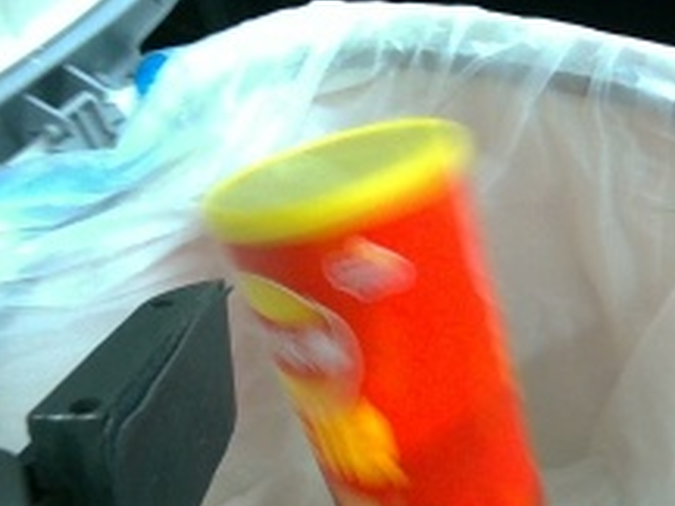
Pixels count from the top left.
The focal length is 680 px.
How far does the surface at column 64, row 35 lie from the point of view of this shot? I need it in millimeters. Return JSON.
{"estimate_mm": 183}

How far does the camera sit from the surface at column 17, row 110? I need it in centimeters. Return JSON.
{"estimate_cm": 18.0}

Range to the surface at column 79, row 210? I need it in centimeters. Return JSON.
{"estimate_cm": 17.9}

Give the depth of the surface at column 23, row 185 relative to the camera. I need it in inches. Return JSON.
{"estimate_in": 6.9}

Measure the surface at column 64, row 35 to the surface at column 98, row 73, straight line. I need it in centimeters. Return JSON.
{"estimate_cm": 2.0}

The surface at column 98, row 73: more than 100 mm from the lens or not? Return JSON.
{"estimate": true}

